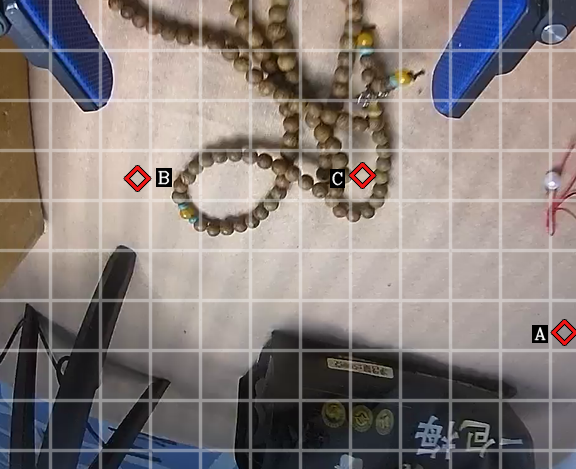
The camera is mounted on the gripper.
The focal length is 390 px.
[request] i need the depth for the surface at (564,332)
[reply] 9.3 in
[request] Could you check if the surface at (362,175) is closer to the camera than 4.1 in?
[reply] no
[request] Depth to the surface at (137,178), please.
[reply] 6.7 in
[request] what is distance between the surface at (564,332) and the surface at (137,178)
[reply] 12.2 in
